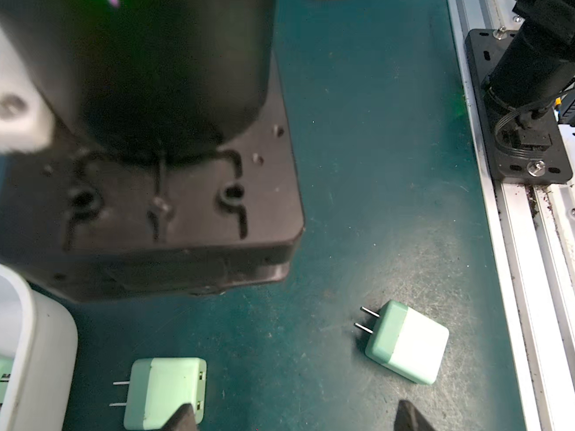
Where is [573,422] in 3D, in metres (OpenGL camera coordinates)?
(0.202, -0.136, -0.194)

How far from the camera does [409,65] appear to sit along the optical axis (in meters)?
0.34

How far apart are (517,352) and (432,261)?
0.282 ft

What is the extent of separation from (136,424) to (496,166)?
13.49 inches

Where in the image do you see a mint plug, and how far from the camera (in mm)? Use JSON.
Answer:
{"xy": [164, 390], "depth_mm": 187}

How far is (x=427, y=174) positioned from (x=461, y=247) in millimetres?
72

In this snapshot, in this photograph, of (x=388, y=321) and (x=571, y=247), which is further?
(x=571, y=247)

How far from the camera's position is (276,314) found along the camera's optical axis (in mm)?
230

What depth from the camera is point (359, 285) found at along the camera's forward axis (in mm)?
238

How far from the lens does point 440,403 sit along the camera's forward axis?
20.0cm

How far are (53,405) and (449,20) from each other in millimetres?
514

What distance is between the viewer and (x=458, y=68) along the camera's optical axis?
0.34 m

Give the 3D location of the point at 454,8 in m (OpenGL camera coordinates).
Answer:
(0.209, 0.241, -0.380)

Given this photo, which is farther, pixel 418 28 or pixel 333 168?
pixel 418 28

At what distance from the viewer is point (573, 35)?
218mm

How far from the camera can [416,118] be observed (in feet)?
1.02

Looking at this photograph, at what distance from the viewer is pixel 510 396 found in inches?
7.93

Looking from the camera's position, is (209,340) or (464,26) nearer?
(209,340)
